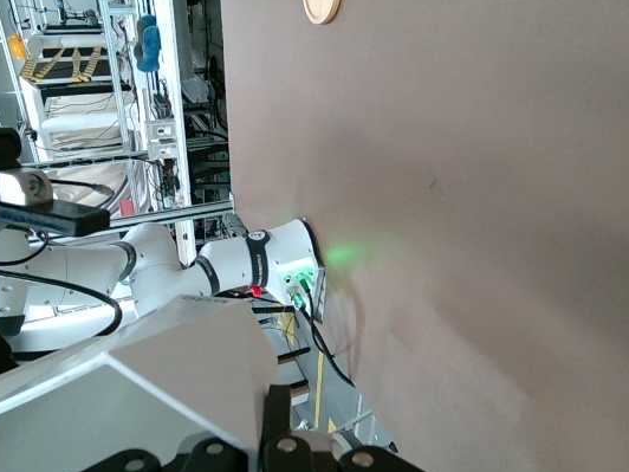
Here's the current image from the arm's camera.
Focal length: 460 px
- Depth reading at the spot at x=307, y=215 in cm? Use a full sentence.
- Relative to the camera, the spot at x=307, y=215 sits at a depth of 103 cm.
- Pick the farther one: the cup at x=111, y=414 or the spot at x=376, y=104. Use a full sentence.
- Between the cup at x=111, y=414 and the spot at x=376, y=104, the object deeper in the scene is the spot at x=376, y=104.
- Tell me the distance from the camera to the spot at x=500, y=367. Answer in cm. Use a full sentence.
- The distance from the camera to the spot at x=500, y=367 is 56 cm.
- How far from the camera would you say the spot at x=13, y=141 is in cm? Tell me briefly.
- The spot at x=13, y=141 sits 29 cm from the camera.
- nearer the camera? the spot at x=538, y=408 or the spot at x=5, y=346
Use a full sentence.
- Depth-wise, of the spot at x=538, y=408 and the spot at x=5, y=346, the nearer is the spot at x=5, y=346.
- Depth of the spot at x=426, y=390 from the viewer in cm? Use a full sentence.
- The camera is separated from the spot at x=426, y=390 by 72 cm.
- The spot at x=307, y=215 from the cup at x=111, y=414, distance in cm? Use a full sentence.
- Measured in 3D, the distance from the spot at x=307, y=215 to the cup at x=111, y=414 is 89 cm.
